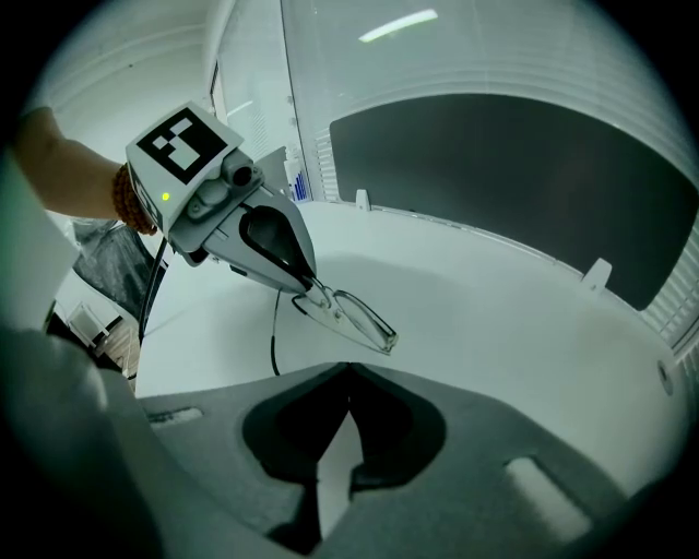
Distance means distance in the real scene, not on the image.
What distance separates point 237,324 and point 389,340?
196 millimetres

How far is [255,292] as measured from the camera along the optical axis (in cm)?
24.0

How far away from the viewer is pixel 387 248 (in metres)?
0.28

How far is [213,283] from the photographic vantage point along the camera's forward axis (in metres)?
0.28

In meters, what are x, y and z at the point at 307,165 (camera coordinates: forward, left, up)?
(0.565, 0.174, 0.446)

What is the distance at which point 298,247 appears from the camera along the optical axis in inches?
6.46

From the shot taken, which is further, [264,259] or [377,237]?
[377,237]

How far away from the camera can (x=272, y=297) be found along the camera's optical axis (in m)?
0.23

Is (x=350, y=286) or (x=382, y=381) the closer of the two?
(x=382, y=381)

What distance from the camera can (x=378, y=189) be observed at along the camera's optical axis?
38.9 centimetres

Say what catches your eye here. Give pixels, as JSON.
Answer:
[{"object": "glasses", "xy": [355, 318]}]

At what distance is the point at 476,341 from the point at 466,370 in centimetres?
3.4

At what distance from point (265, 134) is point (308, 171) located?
0.43 meters

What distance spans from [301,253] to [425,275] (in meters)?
0.16

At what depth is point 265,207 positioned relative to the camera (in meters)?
0.14

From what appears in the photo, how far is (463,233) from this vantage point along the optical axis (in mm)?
290

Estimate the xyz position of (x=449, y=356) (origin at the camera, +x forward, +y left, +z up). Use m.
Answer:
(0.129, -0.089, -0.071)

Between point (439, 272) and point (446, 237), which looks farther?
point (446, 237)
